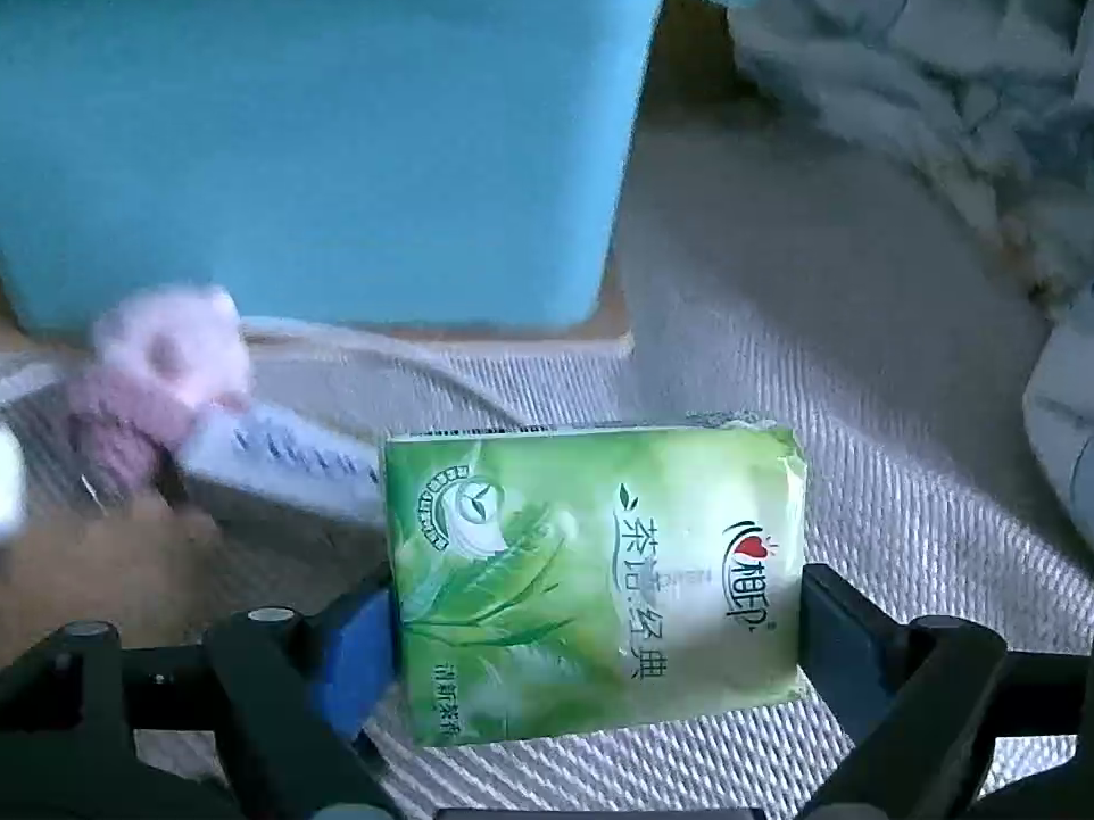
With respect to the green tissue pack, the pink plush is positioned to the left in the frame.
The teal bin located at (325, 58) lies, in relation to the green tissue pack, on the left side of it in the image.
The answer for where the pink plush is vertically in the image relative to the teal bin located at (325, 58) is down.
Against the pink plush, in depth from the camera, the green tissue pack is closer.
The answer for where the green tissue pack is vertically in the image relative to the pink plush is down.
The depth of the teal bin located at (325, 58) relative to the green tissue pack, from the camera's perspective: farther.
